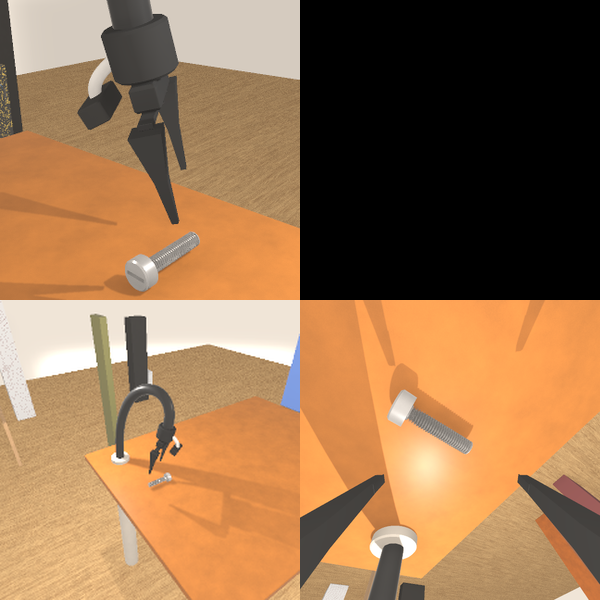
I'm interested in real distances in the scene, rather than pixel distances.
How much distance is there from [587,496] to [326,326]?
67.71 inches

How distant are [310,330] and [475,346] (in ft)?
0.533

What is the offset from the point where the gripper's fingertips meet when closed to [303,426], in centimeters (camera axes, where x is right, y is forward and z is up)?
(-18.3, 6.3, 5.2)

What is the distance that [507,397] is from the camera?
0.191 m

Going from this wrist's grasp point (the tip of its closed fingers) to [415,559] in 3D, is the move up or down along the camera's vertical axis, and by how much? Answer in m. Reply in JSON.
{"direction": "down", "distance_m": 0.241}

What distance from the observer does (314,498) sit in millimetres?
237

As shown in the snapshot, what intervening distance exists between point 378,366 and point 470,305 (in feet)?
0.368

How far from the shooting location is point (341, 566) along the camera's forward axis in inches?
71.35

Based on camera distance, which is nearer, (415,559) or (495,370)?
(495,370)

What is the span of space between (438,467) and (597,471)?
1952 millimetres

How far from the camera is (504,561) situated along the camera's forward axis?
85.83 inches

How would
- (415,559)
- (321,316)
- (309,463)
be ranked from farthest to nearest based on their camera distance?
(415,559) → (309,463) → (321,316)

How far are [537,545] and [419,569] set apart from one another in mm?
2348

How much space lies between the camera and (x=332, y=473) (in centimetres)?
21.9

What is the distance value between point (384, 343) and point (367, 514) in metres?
0.266

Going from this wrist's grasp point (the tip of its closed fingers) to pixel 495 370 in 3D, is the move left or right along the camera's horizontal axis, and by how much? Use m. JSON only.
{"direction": "right", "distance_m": 0.053}

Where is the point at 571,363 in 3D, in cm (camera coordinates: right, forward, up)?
(14.8, 18.0, 10.5)

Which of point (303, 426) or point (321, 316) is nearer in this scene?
point (321, 316)

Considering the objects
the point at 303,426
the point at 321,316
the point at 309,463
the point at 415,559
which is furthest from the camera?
the point at 415,559

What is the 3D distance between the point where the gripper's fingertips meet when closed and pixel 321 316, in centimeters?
19.2

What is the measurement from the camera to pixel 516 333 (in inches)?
6.26

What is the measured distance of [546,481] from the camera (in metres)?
1.469

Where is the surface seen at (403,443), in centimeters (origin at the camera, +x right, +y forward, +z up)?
(-6.5, 20.7, 0.9)

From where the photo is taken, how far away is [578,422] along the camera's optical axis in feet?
0.720

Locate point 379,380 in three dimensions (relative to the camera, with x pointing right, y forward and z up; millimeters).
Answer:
(-80, 167, 79)

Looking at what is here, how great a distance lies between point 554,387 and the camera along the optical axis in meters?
0.191
